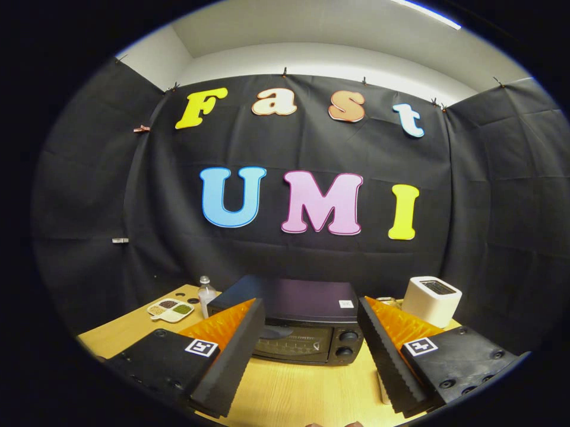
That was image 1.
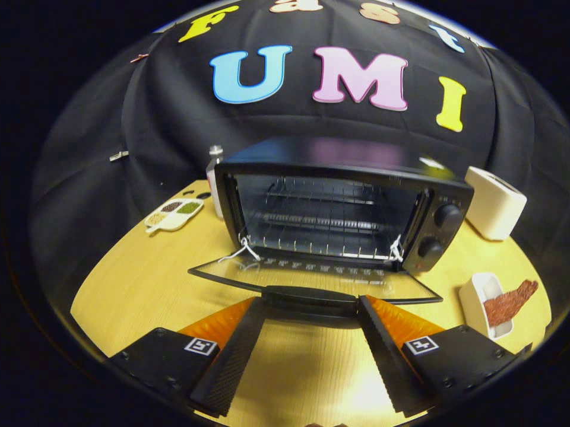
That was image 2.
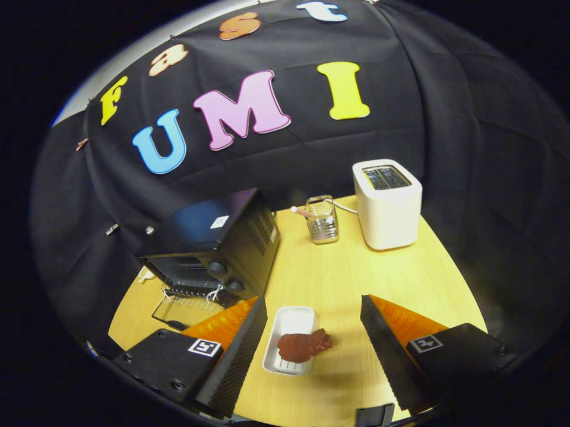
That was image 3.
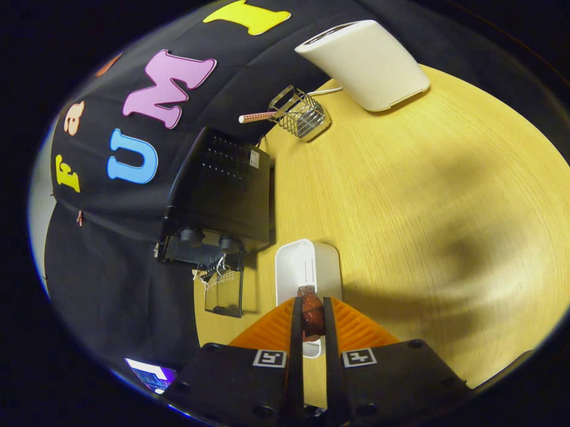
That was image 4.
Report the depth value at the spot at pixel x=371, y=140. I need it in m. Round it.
0.24 m
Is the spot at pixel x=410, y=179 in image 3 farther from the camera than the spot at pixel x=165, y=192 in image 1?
no
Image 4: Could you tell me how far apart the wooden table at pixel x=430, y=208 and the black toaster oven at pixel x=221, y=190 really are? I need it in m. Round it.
0.30 m
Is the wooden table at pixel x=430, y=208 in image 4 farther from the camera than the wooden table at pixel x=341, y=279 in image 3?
no
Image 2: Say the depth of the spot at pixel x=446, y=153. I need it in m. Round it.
0.58 m
